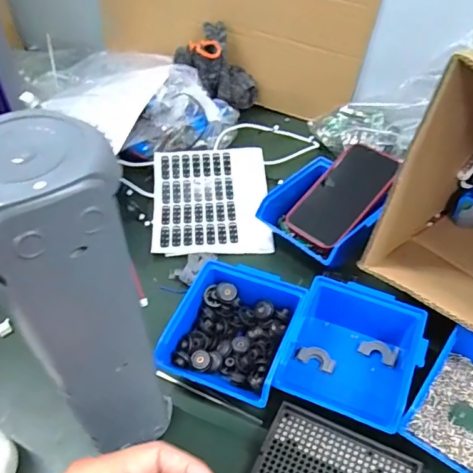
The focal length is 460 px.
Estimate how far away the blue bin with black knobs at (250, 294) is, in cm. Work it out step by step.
Edge pixels: (258, 269), (206, 387)
Actual span ≈ 13.5 cm
Apparent span = sqrt((258 - 206)^2 + (387 - 269)^2) = 129 px
Depth = focal length * actual span / apparent span = 460 * 13.5 / 129 = 48.1 cm
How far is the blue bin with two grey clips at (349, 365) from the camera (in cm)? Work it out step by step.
Edge pixels: (301, 312), (424, 362)
Actual span ≈ 13.5 cm
Apparent span = sqrt((424 - 301)^2 + (362 - 312)^2) = 133 px
Depth = focal length * actual span / apparent span = 460 * 13.5 / 133 = 46.7 cm
